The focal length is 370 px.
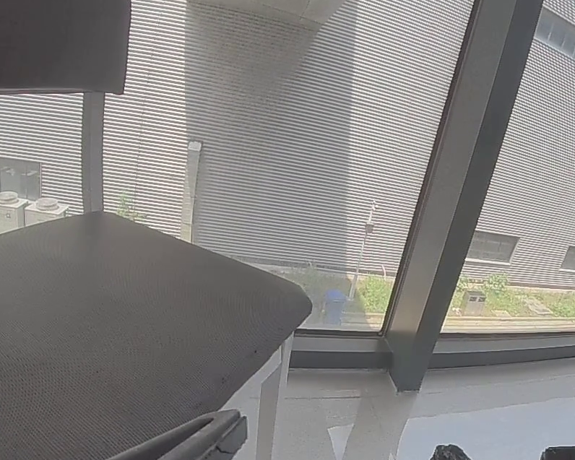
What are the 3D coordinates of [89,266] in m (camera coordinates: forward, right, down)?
(0.395, -0.210, 0.037)

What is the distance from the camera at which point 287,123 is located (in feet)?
2.601

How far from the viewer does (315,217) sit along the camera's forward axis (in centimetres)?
87.3

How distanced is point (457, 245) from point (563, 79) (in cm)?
56.9

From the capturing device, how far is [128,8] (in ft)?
1.624

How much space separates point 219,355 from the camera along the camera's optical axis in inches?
11.94

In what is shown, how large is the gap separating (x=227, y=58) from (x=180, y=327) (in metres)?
0.593

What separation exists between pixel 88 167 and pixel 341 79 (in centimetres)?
50.9

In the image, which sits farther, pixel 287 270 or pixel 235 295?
pixel 287 270

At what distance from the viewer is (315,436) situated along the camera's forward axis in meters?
0.737

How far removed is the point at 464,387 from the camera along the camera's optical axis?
0.899 meters

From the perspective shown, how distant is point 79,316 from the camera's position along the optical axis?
0.316 meters

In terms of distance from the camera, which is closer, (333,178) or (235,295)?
(235,295)

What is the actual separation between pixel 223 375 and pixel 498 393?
0.918 meters

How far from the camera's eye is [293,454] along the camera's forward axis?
691 millimetres

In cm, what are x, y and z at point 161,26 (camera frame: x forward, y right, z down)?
(71.2, -27.0, -39.5)

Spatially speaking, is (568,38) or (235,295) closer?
(235,295)

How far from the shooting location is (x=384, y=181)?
2.789ft

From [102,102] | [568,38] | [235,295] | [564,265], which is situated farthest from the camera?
[564,265]

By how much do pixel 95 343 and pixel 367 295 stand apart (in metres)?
0.762

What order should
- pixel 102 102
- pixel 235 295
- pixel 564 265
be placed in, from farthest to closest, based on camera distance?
pixel 564 265 > pixel 102 102 > pixel 235 295

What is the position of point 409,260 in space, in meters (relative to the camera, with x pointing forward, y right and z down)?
(0.880, 0.294, 0.075)

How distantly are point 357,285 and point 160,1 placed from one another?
0.779m
